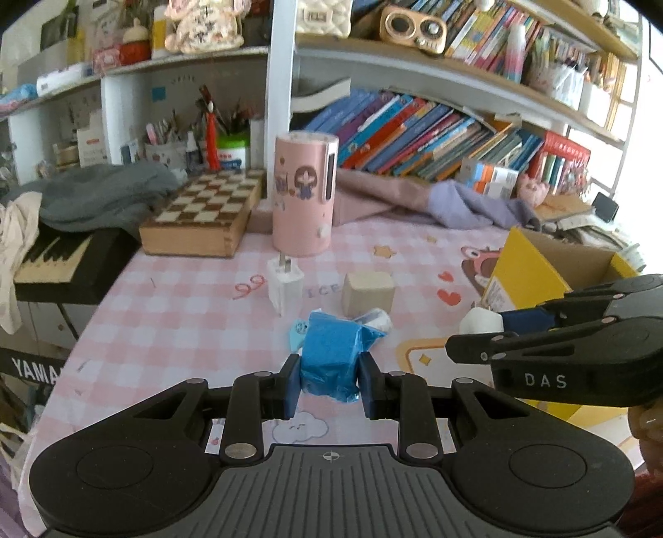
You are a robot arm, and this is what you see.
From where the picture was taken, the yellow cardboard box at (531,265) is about 28.3 cm away.
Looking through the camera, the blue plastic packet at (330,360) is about 14.1 cm away.
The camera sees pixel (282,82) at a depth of 45.4 cm.
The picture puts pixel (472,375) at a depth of 29.2 cm.
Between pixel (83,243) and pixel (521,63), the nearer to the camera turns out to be pixel (83,243).
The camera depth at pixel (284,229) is 41.3 cm.
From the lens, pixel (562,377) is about 8.8 cm away.
